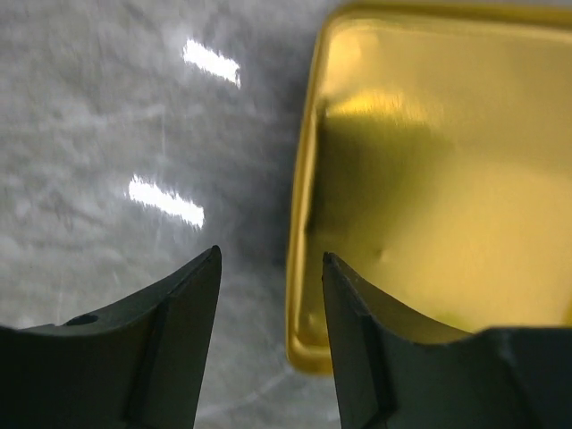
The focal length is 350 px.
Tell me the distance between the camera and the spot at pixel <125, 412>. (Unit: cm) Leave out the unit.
6.9
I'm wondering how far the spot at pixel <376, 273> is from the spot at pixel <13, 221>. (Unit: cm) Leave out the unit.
17.6
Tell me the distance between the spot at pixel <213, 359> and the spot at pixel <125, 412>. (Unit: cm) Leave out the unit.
13.1
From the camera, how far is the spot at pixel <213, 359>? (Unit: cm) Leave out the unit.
19.3
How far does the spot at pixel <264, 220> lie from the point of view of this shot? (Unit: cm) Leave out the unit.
16.6
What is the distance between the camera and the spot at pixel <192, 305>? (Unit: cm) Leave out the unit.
10.6
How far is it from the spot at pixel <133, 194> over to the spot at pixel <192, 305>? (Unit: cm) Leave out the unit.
7.7
